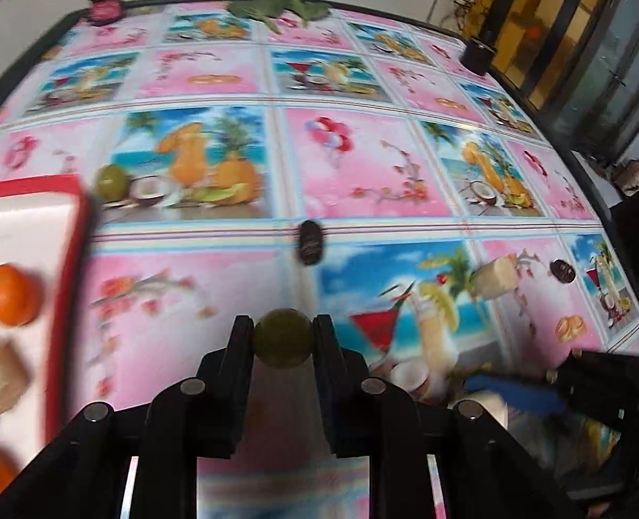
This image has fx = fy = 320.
Seen from the camera, the black cup @ <479, 55> lies further off than pixel <149, 46> by about 14.0 cm.
The pink jar @ <106, 6> and the black cup @ <479, 55> are 65.0 cm apart.
The photo places pixel <352, 11> at a depth of 48.9 cm.
Between the pink jar @ <106, 6> and the small round green fruit @ <283, 341>, the nearer to the camera turns out to be the small round green fruit.
Between pixel <211, 500> and pixel <81, 333>, the more distant from the lens is pixel <81, 333>.
In this image, the depth of pixel <42, 38> is roughly 30.2 cm.
Between pixel <391, 30> and pixel <83, 120>, the object deeper in the scene is pixel <391, 30>.
